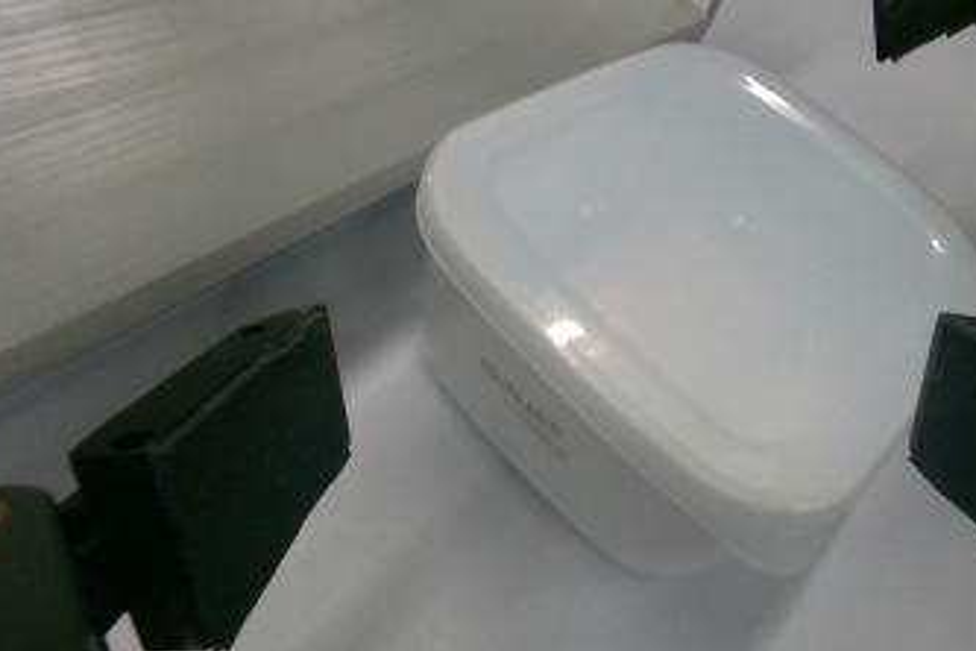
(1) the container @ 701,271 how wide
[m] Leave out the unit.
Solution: 0.114
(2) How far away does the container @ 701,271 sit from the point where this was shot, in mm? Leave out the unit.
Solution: 142
